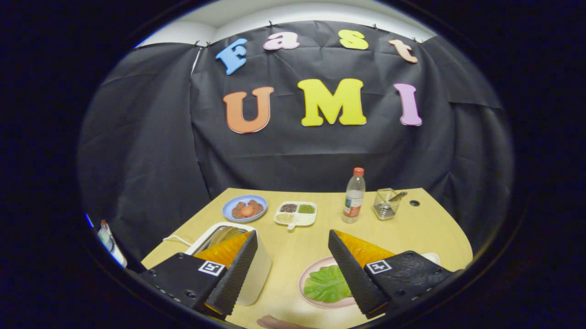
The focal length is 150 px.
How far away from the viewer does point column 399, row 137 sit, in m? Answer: Roughly 0.709 m
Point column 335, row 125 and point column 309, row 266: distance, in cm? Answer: Roughly 75.8 cm
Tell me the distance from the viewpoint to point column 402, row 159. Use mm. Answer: Roughly 753 mm
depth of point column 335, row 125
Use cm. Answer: Roughly 77.1 cm
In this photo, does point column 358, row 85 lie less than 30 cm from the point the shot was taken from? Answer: No
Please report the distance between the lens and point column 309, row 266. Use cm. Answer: Roughly 28.2 cm
